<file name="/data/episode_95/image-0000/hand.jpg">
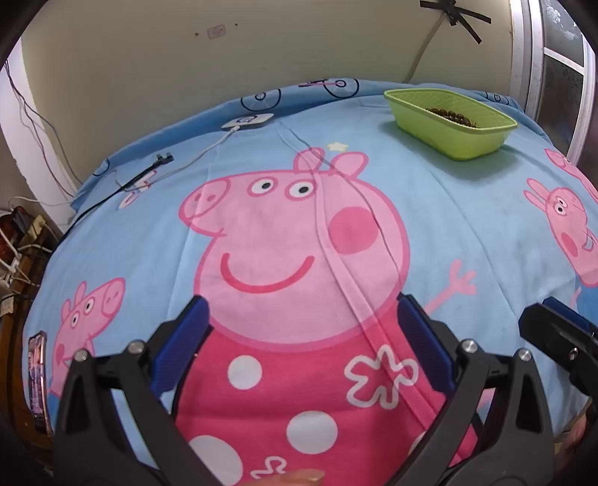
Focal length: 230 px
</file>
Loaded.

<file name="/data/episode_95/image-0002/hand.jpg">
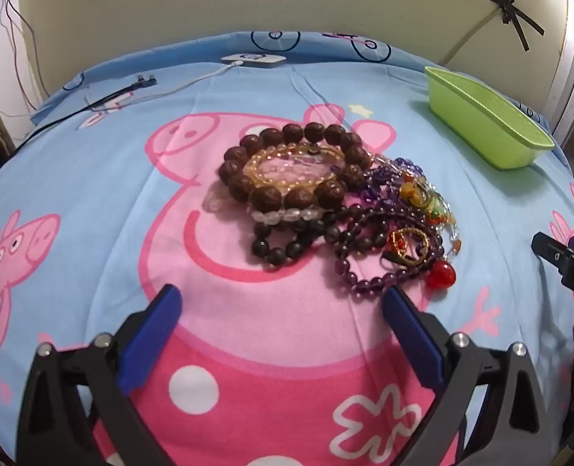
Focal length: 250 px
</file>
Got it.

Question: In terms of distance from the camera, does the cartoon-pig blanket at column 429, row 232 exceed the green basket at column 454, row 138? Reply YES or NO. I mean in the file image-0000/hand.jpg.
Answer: NO.

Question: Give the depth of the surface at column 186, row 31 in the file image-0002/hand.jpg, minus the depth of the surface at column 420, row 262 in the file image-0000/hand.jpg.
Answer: 0.139 m.

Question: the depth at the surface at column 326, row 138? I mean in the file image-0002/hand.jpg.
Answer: 0.142 m.

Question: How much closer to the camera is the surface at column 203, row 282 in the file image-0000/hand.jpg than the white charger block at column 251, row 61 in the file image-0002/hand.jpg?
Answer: 0.121 m.

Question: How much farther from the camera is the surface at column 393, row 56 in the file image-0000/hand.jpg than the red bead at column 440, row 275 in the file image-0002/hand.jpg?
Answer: 0.243 m.

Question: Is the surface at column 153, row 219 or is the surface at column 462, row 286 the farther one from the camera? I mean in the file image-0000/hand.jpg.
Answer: The surface at column 153, row 219.

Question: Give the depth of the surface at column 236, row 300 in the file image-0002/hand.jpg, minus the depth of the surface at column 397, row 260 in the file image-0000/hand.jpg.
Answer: -0.063 m.

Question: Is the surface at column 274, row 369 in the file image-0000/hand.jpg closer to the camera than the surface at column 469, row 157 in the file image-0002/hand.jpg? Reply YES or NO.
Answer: YES.

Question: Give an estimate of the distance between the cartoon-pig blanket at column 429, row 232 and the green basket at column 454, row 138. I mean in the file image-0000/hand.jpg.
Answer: 0.132 m.

